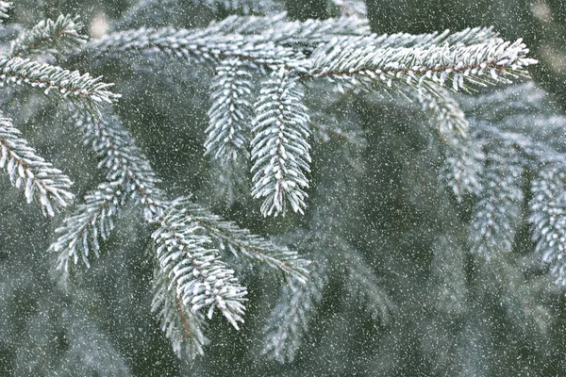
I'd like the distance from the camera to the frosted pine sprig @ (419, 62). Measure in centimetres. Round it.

Approx. 35 cm

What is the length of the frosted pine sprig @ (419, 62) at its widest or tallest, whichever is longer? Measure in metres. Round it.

Approx. 0.12 m

